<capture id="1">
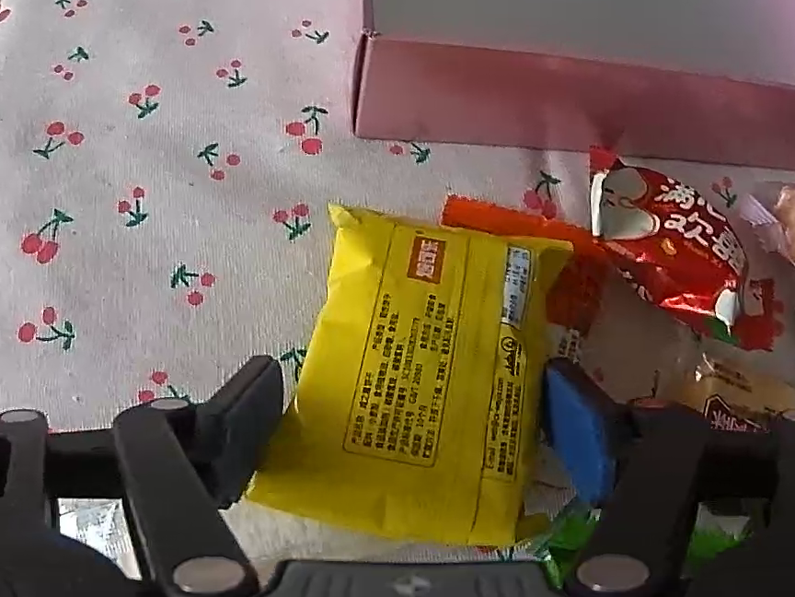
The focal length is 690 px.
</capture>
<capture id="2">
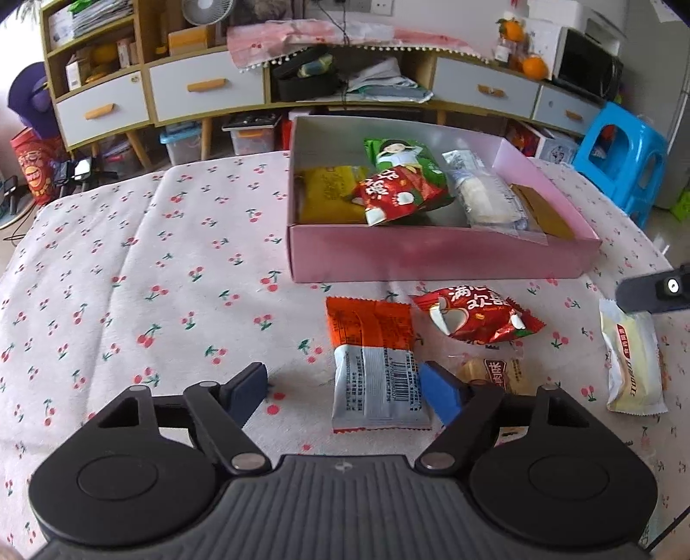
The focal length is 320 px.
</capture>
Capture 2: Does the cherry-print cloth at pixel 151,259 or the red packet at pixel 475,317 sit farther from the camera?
The cherry-print cloth is the more distant one.
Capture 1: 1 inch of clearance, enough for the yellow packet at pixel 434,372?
No
